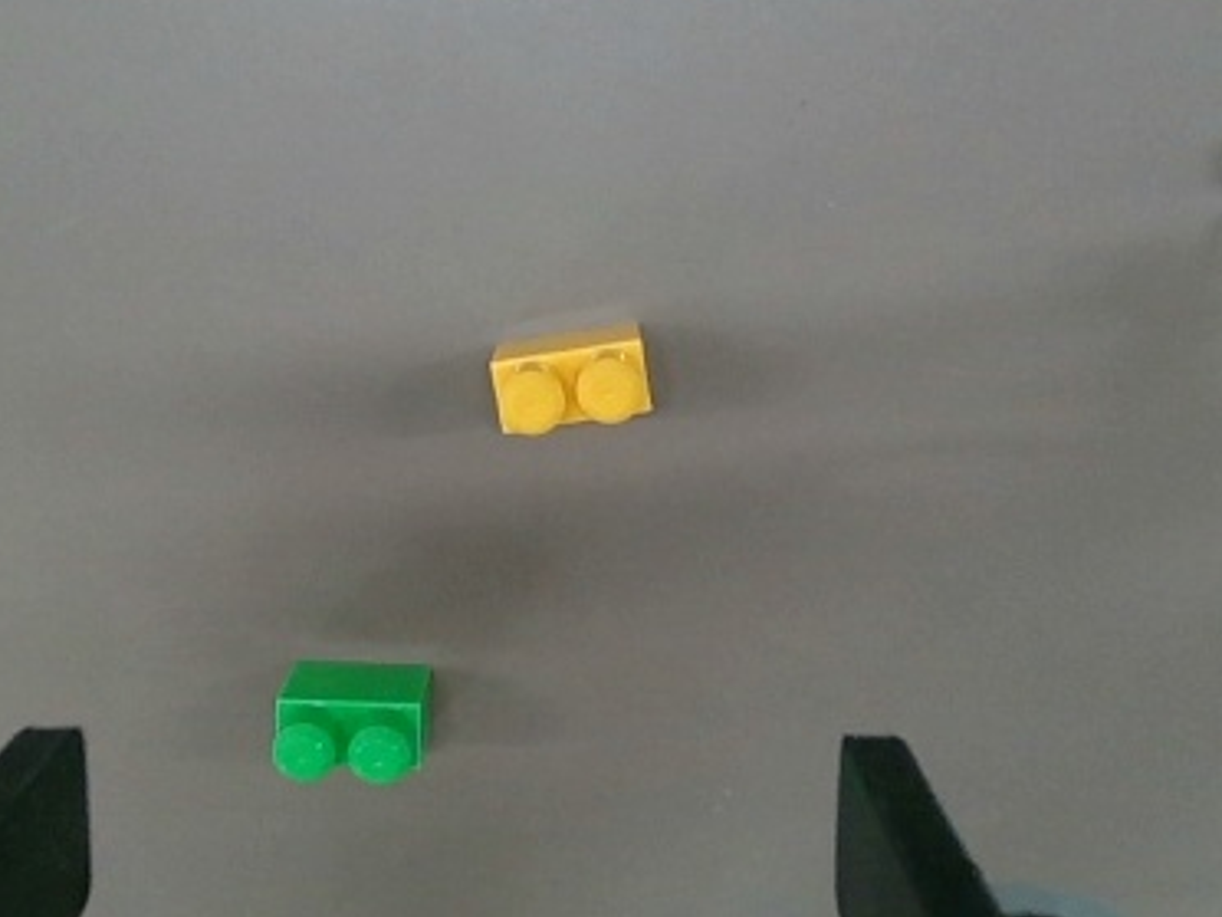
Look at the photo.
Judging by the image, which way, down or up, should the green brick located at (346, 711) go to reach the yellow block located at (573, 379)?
up

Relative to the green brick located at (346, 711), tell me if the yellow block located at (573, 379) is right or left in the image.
right

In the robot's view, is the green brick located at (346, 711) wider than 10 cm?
nope

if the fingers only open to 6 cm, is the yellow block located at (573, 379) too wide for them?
nope

